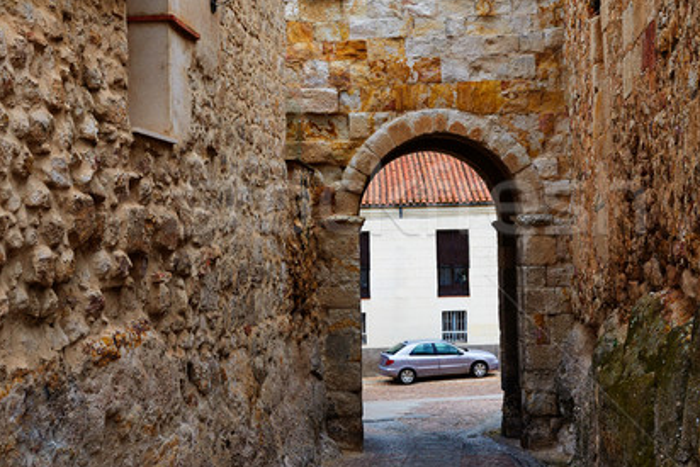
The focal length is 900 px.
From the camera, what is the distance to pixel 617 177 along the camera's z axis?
585 centimetres

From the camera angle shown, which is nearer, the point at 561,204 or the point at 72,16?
the point at 72,16

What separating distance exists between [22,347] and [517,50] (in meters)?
6.89

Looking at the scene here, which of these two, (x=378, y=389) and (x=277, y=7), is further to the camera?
(x=378, y=389)

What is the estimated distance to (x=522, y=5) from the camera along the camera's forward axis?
8.80 m

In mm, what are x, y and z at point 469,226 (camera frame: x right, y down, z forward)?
(2776, -157, 20682)

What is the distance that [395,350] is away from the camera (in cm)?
1910

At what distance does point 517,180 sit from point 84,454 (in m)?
6.25

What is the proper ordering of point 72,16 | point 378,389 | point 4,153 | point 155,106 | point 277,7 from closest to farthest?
1. point 4,153
2. point 72,16
3. point 155,106
4. point 277,7
5. point 378,389

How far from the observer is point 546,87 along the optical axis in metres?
8.73

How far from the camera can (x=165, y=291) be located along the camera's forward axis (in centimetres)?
413

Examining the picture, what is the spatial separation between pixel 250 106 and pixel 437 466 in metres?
3.78

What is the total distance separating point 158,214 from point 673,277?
248 centimetres

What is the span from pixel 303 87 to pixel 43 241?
604cm

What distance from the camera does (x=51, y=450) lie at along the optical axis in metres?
2.92

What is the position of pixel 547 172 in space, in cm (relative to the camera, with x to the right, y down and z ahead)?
(194, -60, 870)

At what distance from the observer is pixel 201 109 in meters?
4.79

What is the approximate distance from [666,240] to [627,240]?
105 cm

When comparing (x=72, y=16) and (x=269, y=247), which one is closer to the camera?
(x=72, y=16)

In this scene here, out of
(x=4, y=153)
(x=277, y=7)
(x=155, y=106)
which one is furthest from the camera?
(x=277, y=7)

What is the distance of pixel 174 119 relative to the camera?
4305 mm

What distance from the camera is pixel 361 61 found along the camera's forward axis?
29.0 ft

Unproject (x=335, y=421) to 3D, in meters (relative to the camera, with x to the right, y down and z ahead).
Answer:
(-0.13, 1.81, 8.73)
